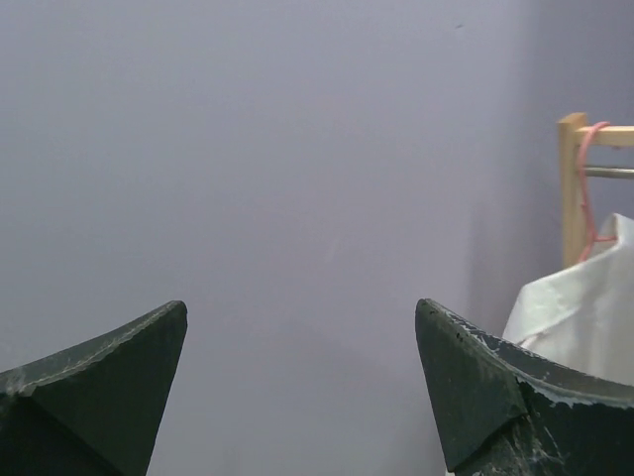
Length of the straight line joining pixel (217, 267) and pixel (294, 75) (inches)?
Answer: 6
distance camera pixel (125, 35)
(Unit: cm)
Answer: 26
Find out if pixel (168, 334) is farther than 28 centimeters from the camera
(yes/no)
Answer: no
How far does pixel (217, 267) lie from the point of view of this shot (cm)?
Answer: 31
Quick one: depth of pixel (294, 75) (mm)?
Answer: 306
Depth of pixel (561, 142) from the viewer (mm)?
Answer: 333
